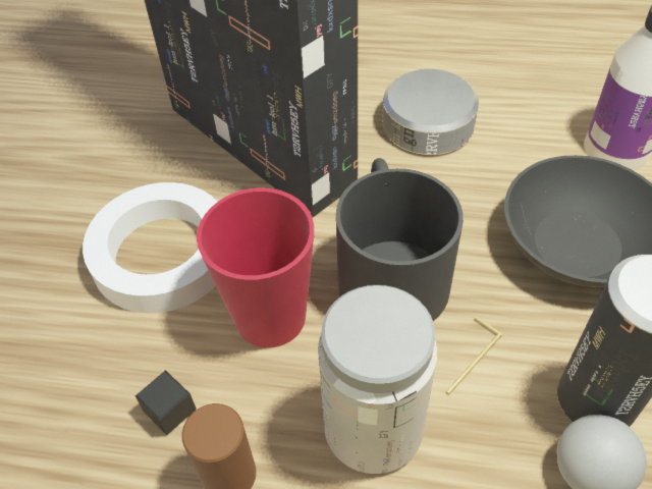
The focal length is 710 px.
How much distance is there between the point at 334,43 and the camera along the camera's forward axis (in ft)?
1.579

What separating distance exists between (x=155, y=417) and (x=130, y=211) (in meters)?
0.187

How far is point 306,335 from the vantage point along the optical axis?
0.523m

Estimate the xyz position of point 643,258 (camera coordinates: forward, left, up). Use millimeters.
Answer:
(391, -175, -8)

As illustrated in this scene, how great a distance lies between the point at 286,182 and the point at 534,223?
20.5 centimetres

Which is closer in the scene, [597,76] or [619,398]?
[619,398]

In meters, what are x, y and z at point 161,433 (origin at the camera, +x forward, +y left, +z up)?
(0.479, 0.111, -0.128)

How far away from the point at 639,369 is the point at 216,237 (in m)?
0.273

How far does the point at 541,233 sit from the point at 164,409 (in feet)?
1.051

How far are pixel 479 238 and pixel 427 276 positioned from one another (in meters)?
0.120

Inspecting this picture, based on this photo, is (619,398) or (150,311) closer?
(619,398)

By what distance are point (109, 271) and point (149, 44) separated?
1.040 ft

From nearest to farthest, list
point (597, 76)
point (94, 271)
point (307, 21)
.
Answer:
1. point (307, 21)
2. point (94, 271)
3. point (597, 76)

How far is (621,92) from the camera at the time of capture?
1.835ft

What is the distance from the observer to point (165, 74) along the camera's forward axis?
2.120 feet

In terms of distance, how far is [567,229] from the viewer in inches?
22.48

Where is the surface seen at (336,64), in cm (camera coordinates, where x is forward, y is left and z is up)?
(49.6, -0.7, 12.6)

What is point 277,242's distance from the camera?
507 millimetres

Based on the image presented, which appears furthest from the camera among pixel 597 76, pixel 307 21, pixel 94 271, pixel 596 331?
pixel 597 76

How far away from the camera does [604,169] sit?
1.872 ft

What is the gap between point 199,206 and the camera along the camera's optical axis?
0.573m

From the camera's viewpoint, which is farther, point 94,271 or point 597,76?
point 597,76

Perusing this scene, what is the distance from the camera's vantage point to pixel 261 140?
57.9 cm
